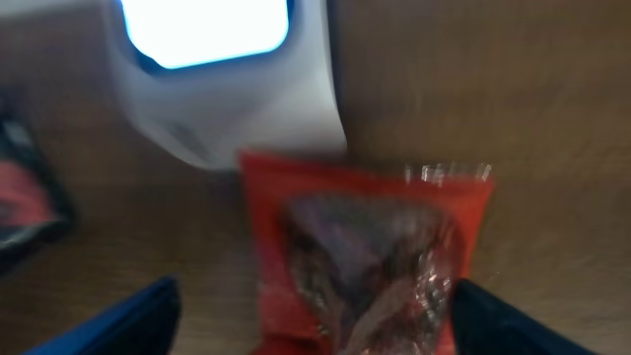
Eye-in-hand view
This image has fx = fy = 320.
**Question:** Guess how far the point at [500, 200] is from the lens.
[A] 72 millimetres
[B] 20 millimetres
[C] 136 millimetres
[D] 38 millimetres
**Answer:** [C]

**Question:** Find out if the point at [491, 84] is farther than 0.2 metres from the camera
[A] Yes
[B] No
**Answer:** [B]

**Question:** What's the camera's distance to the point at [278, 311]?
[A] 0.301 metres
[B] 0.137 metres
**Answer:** [B]

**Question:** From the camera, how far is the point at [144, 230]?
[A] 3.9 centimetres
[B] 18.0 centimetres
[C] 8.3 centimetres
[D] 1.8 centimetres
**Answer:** [B]

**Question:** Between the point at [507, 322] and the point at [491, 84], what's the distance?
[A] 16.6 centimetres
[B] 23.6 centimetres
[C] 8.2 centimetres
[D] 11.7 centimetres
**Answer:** [D]

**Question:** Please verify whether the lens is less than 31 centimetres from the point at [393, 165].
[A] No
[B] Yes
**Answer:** [B]

